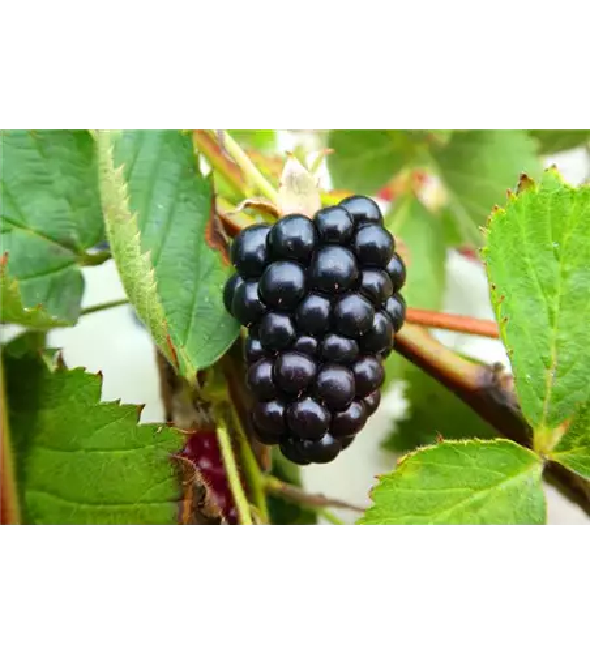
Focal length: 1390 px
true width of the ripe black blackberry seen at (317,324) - 0.019m
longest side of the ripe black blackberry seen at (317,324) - 0.029m
